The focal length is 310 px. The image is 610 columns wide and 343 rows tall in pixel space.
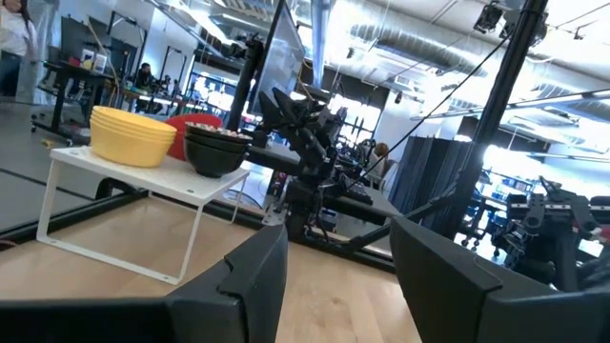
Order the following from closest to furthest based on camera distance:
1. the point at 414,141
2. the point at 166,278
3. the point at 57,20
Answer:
the point at 166,278, the point at 57,20, the point at 414,141

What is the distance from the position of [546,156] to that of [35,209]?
6120 mm

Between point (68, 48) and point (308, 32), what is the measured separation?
3177 millimetres

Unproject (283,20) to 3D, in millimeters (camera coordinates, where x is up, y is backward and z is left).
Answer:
(611, -1218, 95)

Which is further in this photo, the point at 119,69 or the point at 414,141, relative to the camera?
the point at 414,141

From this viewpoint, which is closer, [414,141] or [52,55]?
[52,55]

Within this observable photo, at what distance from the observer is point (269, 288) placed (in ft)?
0.258

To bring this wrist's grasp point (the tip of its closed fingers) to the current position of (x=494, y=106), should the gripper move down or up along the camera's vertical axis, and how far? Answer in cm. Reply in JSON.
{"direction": "up", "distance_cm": 17.6}

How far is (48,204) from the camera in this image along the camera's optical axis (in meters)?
0.431

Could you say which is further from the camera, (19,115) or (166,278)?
(19,115)

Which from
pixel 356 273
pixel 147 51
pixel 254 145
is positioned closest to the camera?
pixel 356 273

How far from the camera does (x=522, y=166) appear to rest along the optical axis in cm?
486.6

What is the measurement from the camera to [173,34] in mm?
4726

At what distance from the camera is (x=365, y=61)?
16.774 ft

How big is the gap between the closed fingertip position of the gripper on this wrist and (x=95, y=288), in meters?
0.407

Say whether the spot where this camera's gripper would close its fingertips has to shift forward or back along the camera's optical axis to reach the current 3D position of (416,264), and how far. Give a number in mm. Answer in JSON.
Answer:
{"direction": "back", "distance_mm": 25}

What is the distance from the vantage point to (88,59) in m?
4.028

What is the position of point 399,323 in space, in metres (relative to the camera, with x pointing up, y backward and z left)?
(-0.262, -0.540, -0.162)

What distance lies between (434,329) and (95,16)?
552.9cm

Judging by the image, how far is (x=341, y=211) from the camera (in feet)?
3.977

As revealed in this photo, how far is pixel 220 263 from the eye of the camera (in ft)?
0.241

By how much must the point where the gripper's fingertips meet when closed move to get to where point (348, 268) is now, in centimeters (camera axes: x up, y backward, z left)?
(-19.6, -60.0, -8.4)

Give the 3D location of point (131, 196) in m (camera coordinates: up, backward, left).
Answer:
(-0.048, -0.671, 0.385)

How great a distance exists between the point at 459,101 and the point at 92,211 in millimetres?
5290

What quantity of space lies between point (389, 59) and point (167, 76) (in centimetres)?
353.7

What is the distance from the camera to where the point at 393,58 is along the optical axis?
501.7 cm

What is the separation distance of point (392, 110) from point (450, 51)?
4.246 ft
